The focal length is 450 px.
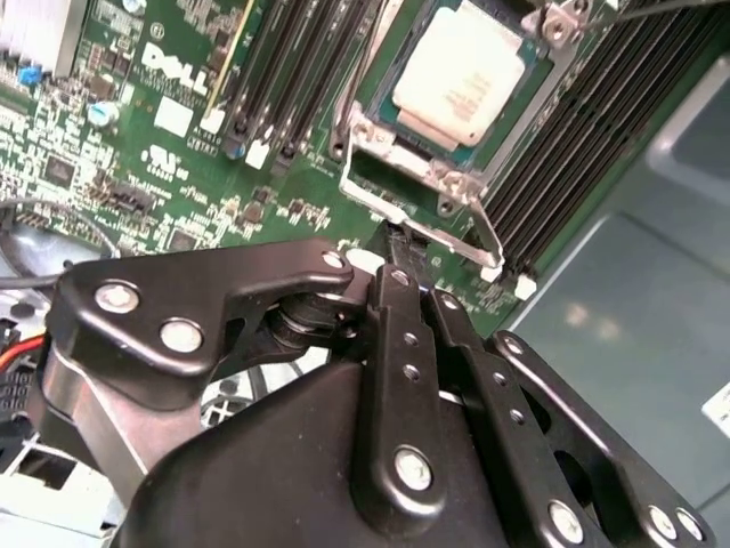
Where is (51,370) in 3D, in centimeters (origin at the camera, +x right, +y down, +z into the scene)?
(-5.0, 1.6, 7.2)

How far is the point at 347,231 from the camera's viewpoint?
0.213m

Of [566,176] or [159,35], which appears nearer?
[159,35]

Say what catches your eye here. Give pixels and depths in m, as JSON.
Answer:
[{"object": "dull silver cpu", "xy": [461, 67], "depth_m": 0.175}]

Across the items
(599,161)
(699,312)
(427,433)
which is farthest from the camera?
(599,161)

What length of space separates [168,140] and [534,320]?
0.188 meters

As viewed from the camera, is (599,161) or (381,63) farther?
(599,161)

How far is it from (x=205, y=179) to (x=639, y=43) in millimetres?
189

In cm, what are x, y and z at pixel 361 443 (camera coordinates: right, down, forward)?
(0.0, 2.6, 6.9)

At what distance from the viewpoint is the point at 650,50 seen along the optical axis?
18.1 cm

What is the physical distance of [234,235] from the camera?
0.694 ft

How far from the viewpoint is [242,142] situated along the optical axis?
0.175 metres

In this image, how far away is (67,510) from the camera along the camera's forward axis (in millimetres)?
177

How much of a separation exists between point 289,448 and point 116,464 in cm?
2.5

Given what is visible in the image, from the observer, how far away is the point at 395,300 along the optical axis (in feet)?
0.370

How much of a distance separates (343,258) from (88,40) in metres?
0.142

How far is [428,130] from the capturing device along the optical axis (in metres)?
0.187

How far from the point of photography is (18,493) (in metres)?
0.173
